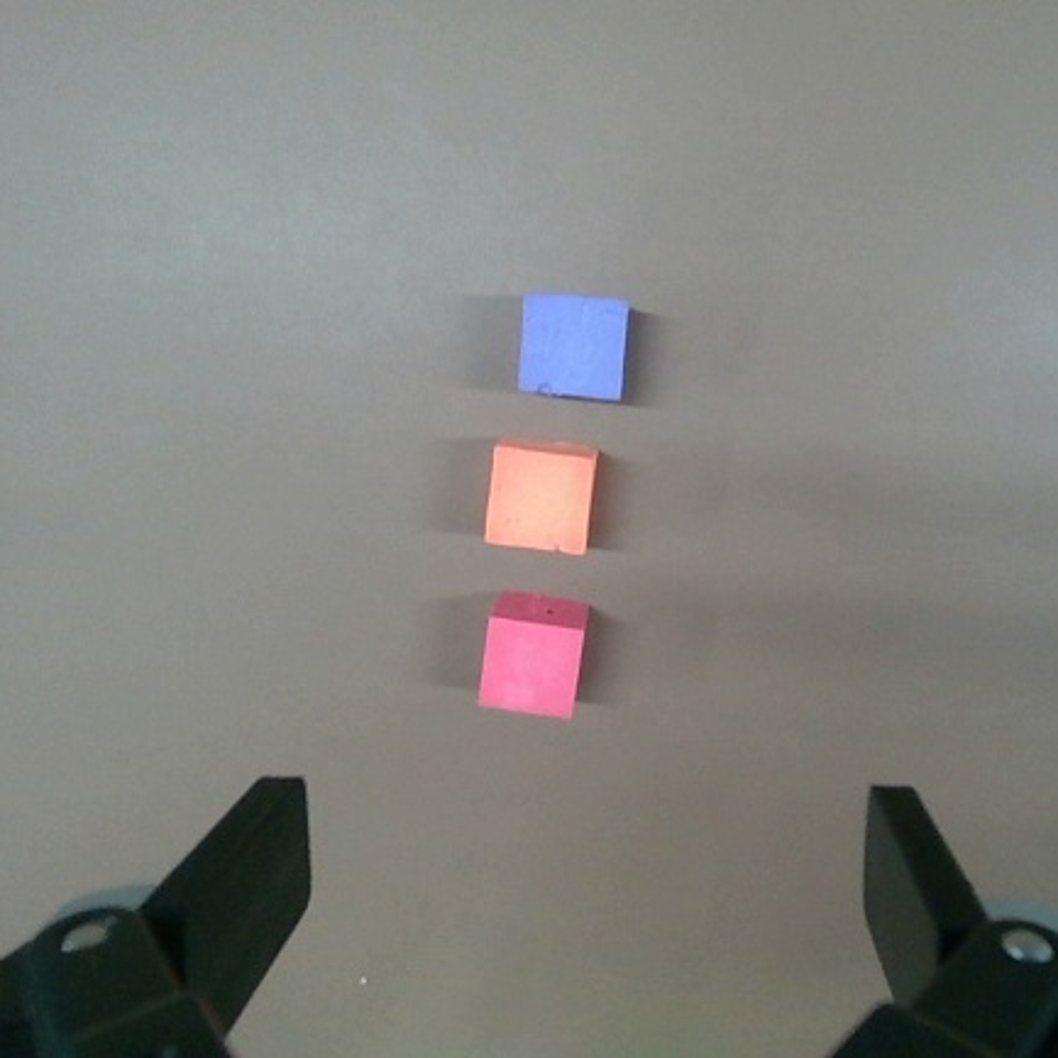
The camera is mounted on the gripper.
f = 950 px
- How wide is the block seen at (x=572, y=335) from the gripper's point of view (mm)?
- approx. 62 millimeters
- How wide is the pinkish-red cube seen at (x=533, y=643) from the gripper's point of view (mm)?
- approx. 58 millimeters
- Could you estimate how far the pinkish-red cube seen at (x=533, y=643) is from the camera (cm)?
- approx. 59.0 centimeters
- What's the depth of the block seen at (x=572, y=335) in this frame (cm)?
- approx. 56.1 centimeters
